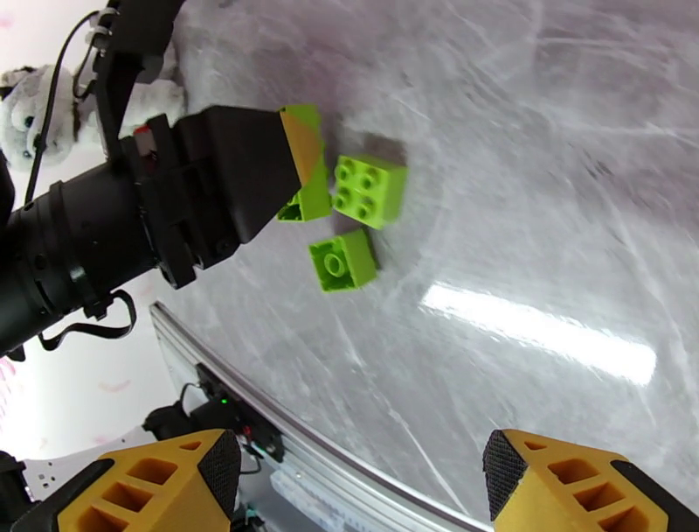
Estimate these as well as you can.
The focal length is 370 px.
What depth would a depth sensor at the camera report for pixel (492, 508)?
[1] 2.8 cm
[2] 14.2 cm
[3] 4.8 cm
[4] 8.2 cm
4

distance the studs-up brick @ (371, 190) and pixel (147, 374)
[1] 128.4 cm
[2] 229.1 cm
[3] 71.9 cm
3

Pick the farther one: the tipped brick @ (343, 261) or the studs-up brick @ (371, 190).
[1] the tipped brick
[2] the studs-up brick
1

